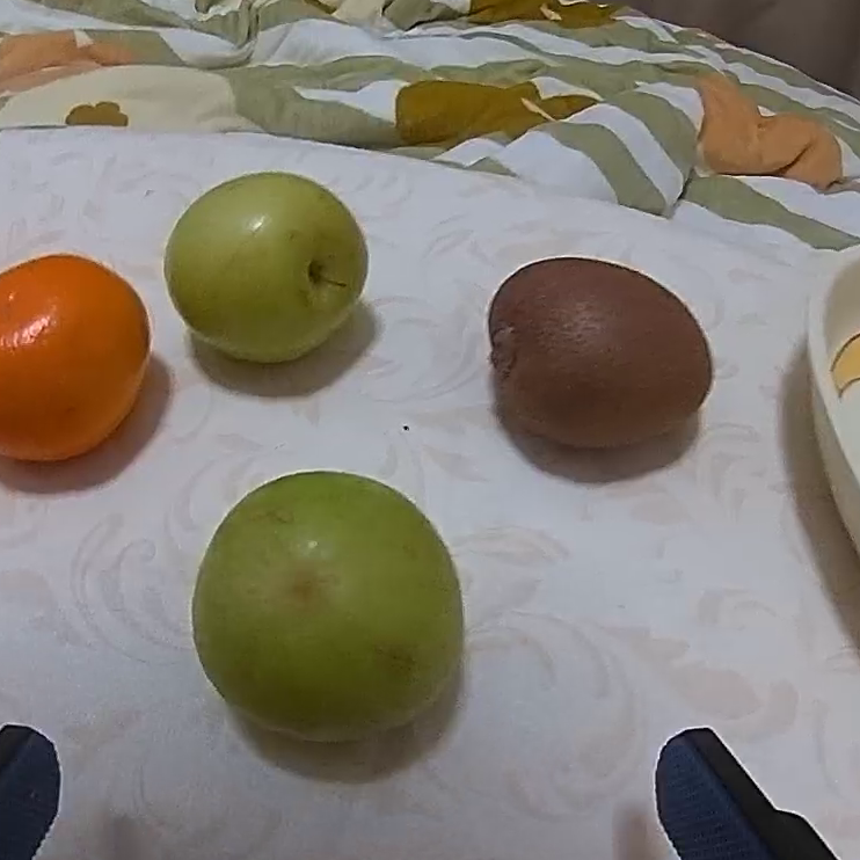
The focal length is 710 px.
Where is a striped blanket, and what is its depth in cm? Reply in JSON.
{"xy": [406, 50], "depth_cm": 71.4}
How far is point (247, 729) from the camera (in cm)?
14.7
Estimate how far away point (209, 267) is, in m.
0.168
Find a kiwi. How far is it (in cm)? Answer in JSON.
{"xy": [598, 358], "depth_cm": 15.8}
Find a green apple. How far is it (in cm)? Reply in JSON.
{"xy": [328, 588], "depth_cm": 11.6}
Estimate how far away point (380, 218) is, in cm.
23.8
